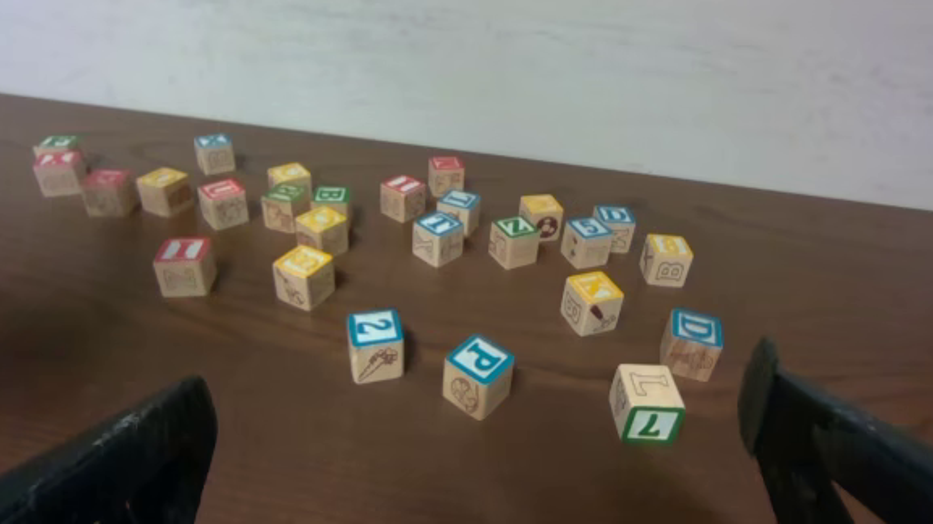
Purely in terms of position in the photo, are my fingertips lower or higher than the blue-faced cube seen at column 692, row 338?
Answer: lower
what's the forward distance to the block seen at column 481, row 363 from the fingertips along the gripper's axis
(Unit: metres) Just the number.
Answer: 0.164
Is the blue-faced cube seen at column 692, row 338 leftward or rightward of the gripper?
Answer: right
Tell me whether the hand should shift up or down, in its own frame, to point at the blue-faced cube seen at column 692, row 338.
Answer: down
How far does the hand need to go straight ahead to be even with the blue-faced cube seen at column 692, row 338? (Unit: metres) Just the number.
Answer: 0.197
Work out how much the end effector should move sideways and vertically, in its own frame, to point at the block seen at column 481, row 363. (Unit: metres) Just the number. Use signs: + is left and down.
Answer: -0.003, 0.118
